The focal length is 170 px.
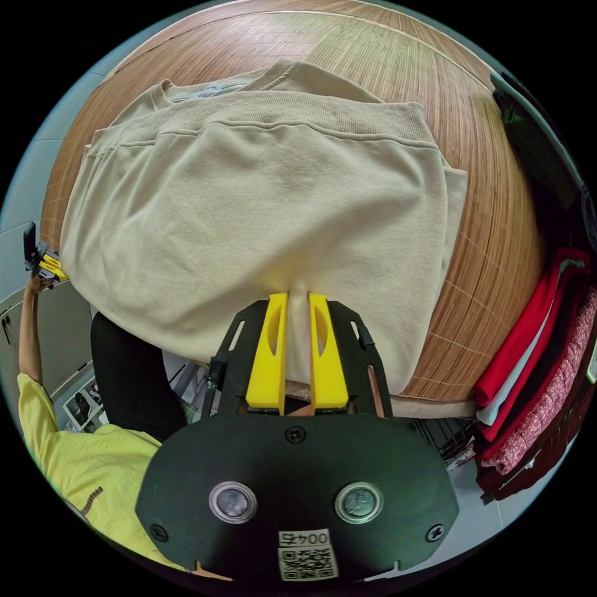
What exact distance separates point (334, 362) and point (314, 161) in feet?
0.523

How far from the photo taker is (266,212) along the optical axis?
13.7 cm

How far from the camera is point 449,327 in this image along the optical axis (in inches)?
7.76

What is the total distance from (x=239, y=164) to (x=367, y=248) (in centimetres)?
14.6

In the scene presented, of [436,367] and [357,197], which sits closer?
[357,197]

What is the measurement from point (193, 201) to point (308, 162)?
0.376ft

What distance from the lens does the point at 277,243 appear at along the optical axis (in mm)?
140

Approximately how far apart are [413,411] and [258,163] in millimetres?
441

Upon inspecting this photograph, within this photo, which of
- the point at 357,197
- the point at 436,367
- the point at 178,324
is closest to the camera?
the point at 357,197

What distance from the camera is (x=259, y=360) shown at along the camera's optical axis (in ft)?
0.247

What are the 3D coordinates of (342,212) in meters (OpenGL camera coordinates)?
(0.037, 0.077, -0.134)

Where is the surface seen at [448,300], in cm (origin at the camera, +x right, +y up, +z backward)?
(20.8, 0.4, -18.7)

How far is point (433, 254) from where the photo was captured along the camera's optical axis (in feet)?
0.477

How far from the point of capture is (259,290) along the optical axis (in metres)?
0.157

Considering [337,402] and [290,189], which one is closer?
[337,402]

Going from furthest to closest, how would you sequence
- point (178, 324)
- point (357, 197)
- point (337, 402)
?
point (178, 324) > point (357, 197) > point (337, 402)

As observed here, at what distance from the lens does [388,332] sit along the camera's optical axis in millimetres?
169

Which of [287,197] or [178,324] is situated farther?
[178,324]

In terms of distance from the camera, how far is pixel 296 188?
0.132m

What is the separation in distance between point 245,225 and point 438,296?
0.236 metres

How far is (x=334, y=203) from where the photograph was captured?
13.1 cm

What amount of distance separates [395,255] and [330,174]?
0.319 ft

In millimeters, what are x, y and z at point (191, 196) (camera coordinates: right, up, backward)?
(-107, 105, -131)
